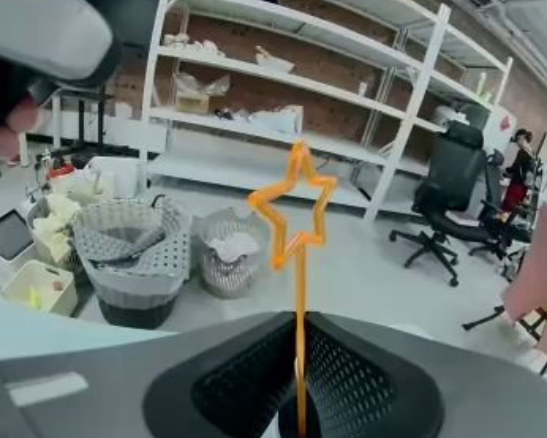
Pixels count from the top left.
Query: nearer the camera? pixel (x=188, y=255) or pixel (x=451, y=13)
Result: pixel (x=188, y=255)
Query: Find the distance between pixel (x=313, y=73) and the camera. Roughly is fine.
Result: roughly 1.9 m
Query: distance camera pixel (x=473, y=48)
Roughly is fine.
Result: roughly 1.3 m
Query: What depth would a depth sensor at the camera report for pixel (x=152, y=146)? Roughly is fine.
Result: roughly 2.1 m
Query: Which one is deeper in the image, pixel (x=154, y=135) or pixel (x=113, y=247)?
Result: pixel (x=154, y=135)
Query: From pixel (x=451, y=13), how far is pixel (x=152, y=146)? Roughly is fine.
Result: roughly 3.4 m
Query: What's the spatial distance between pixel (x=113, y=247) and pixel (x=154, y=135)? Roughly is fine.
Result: roughly 1.7 m
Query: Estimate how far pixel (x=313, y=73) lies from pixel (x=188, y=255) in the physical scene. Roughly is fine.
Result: roughly 2.0 m
